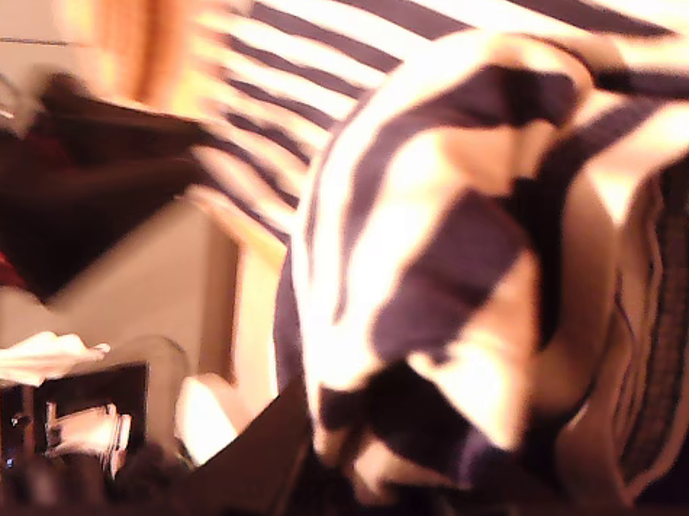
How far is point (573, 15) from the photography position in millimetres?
214

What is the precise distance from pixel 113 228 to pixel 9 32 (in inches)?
72.96

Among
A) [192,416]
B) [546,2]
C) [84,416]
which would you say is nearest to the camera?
[546,2]

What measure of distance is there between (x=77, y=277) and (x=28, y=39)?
1.84 meters

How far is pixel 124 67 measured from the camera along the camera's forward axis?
0.60 m

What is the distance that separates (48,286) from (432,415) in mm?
224

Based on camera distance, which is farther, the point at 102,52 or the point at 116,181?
the point at 102,52

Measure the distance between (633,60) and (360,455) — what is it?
0.16 metres

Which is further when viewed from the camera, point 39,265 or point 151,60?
point 151,60

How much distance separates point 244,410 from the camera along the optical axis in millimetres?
522

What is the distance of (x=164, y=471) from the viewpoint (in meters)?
0.54

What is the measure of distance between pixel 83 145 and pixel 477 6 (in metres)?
0.18

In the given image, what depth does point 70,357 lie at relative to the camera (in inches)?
89.38

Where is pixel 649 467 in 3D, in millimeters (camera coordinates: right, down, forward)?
(75, 51, 165)

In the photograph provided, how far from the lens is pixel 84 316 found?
7.659 ft

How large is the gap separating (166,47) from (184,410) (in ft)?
1.05

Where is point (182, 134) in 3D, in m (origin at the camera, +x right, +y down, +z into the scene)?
(-0.073, -0.056, 0.293)

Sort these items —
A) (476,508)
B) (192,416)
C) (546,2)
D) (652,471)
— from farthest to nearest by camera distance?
(192,416) > (546,2) > (652,471) > (476,508)

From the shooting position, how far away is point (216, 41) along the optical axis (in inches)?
19.06

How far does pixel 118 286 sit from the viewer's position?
2.32 m

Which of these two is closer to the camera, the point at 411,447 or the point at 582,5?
the point at 411,447

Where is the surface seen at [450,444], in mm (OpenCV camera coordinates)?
(15, 26, 92)

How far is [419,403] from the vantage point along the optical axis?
3.69 inches
